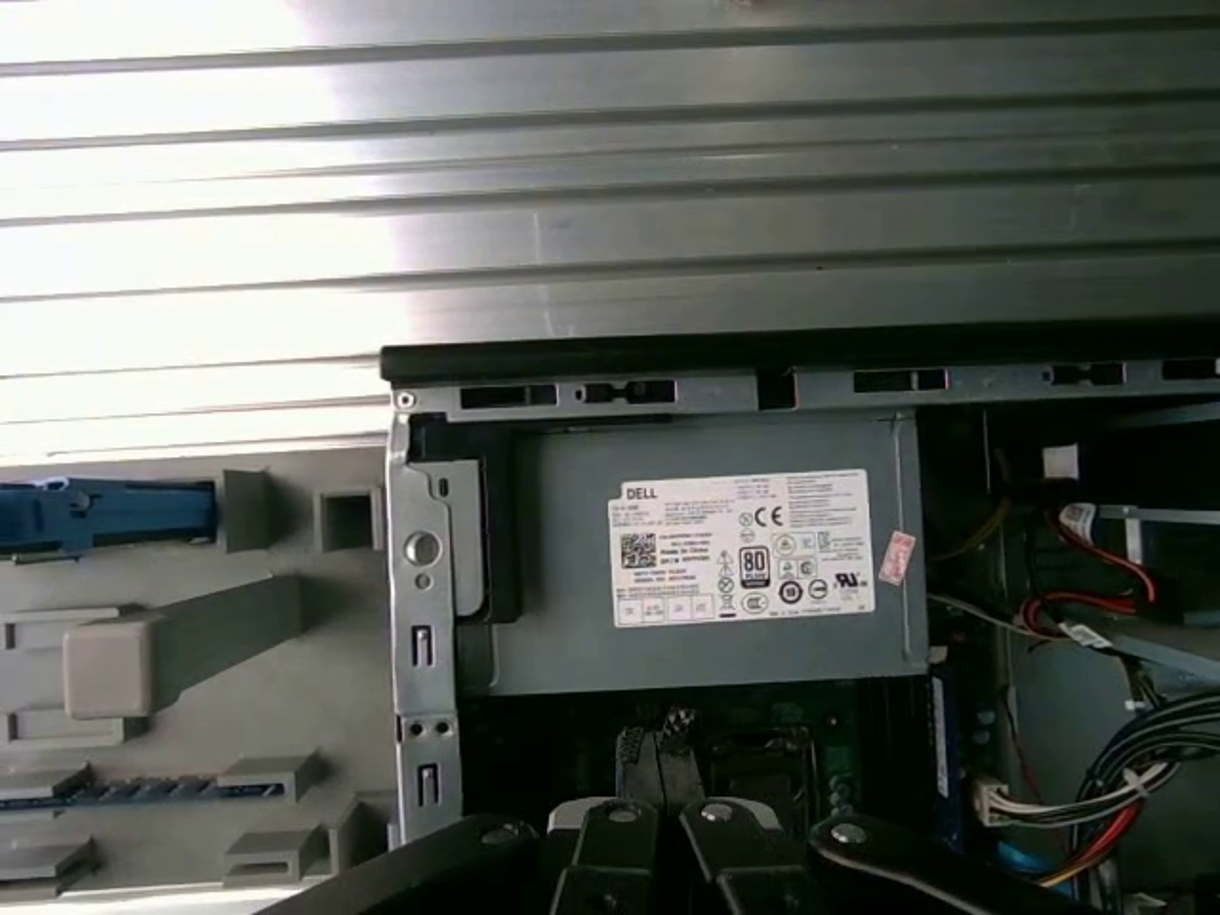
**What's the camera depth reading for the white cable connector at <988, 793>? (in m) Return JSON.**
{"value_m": 0.337}

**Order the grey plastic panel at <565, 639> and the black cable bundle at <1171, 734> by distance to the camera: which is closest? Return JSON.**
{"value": "grey plastic panel"}

